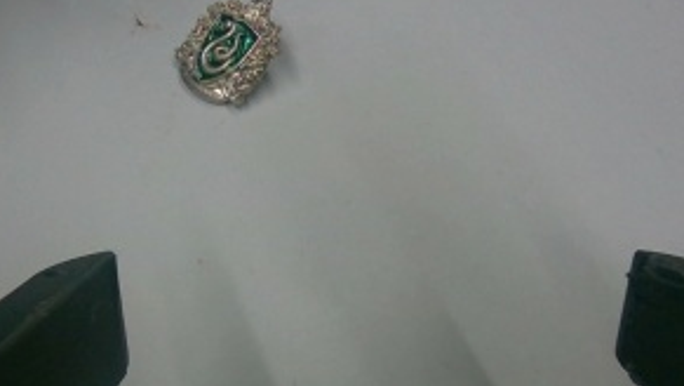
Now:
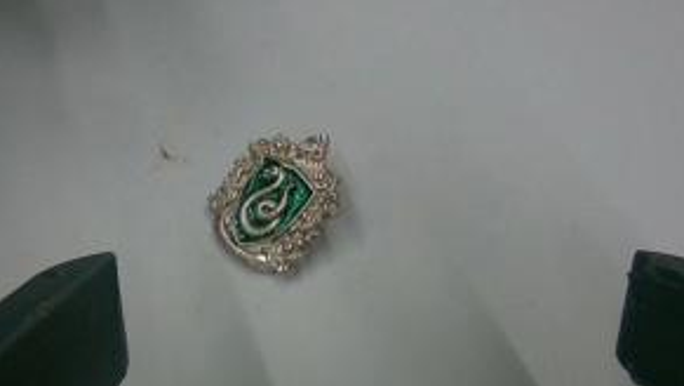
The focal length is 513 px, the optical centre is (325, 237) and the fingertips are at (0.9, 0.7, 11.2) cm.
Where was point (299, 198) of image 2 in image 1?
[247, 43]
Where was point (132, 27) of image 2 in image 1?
out of view
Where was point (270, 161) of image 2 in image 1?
[225, 16]
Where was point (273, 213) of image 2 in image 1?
[227, 55]
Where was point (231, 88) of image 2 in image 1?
out of view
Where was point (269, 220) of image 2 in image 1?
[223, 60]
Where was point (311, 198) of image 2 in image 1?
[257, 42]
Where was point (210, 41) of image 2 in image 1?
out of view
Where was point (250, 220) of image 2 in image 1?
[208, 61]
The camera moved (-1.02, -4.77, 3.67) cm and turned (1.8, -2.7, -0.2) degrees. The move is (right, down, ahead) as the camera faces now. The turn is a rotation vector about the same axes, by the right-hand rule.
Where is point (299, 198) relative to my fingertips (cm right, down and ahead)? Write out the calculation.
In image 1: (247, 43)
Lens distortion: small
Corrected for the turn = (247, 43) rotated by (-1.8, 2.7, 0.2) degrees = (273, 62)
Parallax in y = 62 - 198 = -136 px
Pixels from centre = 62 - 237 = -175 px
Depth = (focal length * move down - pixels from centre * move ahead) / parallax = (513 * (-4.77) - (-175) * 3.67) / (-136) = (-2447.01 - (-642.25)) / (-136) = -1804.76 / (-136) = 13.3 cm
Right of the camera = (x - centre x) * depth / focal length = (299 - 325) * 13.3 / 513 = -0.7 cm
Down from the camera = (y - centre y) * depth / focal length = (198 - 237) * 13.3 / 513 = -1.0 cm
From the fingertips = (right, down, depth) - fingertips = (-0.7, -1.0, 13.3) - (0.9, 0.7, 11.2) = (-1.6, -1.7, 2.1) cm
Would the fingertips close on that exact spot? no
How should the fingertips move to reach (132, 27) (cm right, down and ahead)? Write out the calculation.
In image 1: out of view, so can't triangulate
Estimated depth ≈ 18.6 cm
Right of the camera = (x - centre x) * depth / focal length = (132 - 325) * 18.6 / 513 = -7.0 cm
Down from the camera = (y - centre y) * depth / focal length = (27 - 237) * 18.6 / 513 = -7.6 cm
From the fingertips = (right, down, depth) - fingertips = (-7.0, -7.6, 18.6) - (0.9, 0.7, 11.2) = (-7.9, -8.3, 7.4) cm
Would the fingertips close on that exact spot? no
